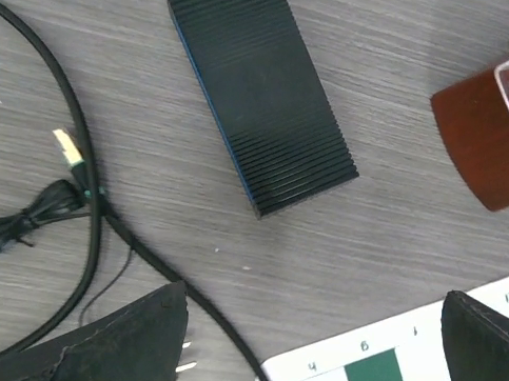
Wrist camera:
Operator: Is the separation between the black ribbed switch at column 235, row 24 and the tool tip below 80mm?
Robot: no
